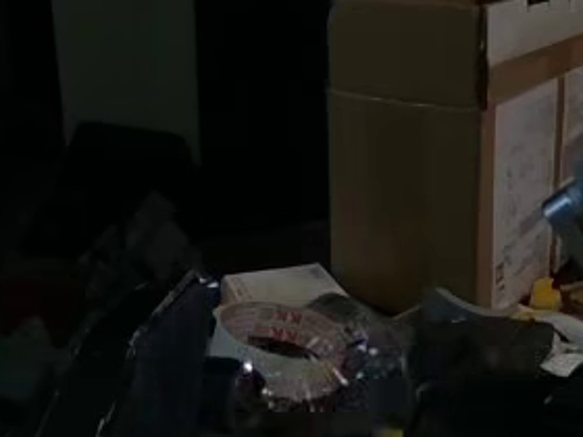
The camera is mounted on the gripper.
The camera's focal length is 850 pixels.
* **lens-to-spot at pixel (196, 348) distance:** 10.6 cm.
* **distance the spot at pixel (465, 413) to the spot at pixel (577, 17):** 39.4 cm.
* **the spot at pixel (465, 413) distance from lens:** 28.9 cm.
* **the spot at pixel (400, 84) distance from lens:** 52.8 cm.
